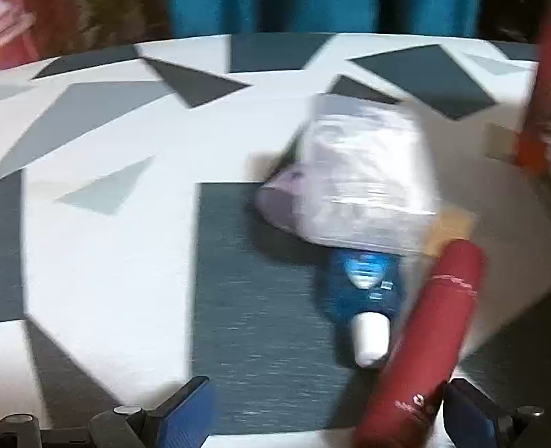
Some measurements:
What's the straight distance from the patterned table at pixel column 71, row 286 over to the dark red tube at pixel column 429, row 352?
16 cm.

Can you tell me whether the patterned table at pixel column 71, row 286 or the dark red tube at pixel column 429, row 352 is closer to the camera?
The dark red tube.

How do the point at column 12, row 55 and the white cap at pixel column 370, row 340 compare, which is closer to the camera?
The white cap at pixel column 370, row 340.

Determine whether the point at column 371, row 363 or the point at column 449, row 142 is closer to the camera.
The point at column 371, row 363.

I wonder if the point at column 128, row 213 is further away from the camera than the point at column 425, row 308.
Yes.

